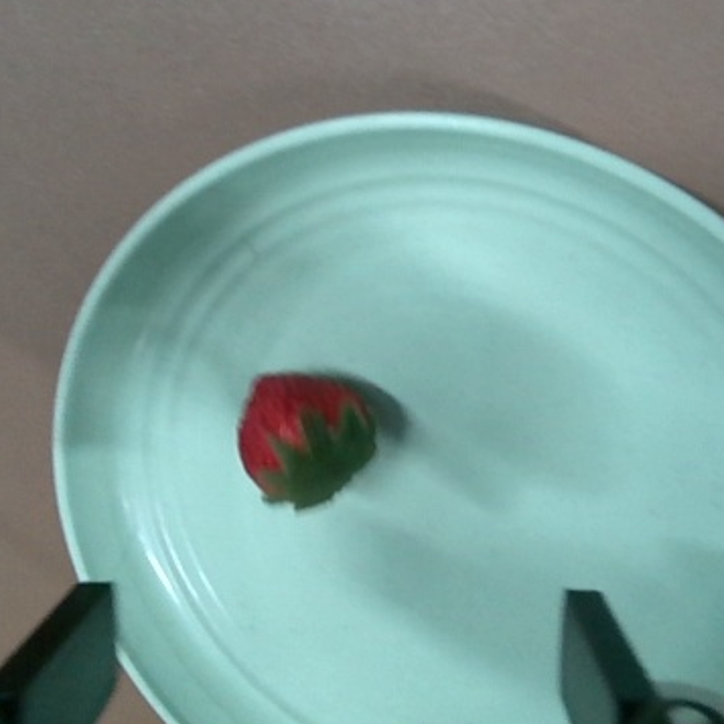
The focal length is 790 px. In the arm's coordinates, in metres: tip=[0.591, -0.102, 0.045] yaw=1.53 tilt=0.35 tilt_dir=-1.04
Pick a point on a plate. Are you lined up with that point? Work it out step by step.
Plate: pixel (641, 426)
Where the gripper would land: (402, 529)
Error right in the picture ≈ 0.059 m
Error up in the picture ≈ 0.036 m
Picture right, in the arm's axes = (cos(yaw), sin(yaw)) = (cos(1.53), sin(1.53)) = (0.041, 0.999)
Picture up, in the arm's axes = (-sin(yaw), cos(yaw)) = (-0.999, 0.041)
Move = error right × picture right + error up × picture up = 0.059 × (0.041, 0.999) + 0.036 × (-0.999, 0.041) = (-0.034, 0.060) m
Goal = tip + move = (0.591, -0.102) + (-0.034, 0.060) = (0.557, -0.042) m
Distance to move = √((-0.034)² + 0.060²) = 0.069 m
Lined up (within 0.02 m)? 0.069 ≥ 0.02, so no
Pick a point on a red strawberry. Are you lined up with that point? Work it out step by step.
Red strawberry: pixel (309, 422)
Where the gripper would land: (402, 529)
Error right in the picture ≈ -0.013 m
Error up in the picture ≈ 0.040 m
Picture right, in the arm's axes = (cos(yaw), sin(yaw)) = (cos(1.53), sin(1.53)) = (0.041, 0.999)
Picture up, in the arm's axes = (-sin(yaw), cos(yaw)) = (-0.999, 0.041)
Move = error right × picture right + error up × picture up = -0.013 × (0.041, 0.999) + 0.040 × (-0.999, 0.041) = (-0.040, -0.011) m
Goal = tip + move = (0.591, -0.102) + (-0.040, -0.011) = (0.551, -0.113) m
Distance to move = √((-0.040)² + (-0.011)²) = 0.041 m
Lined up (within 0.02 m)? 0.041 ≥ 0.02, so no
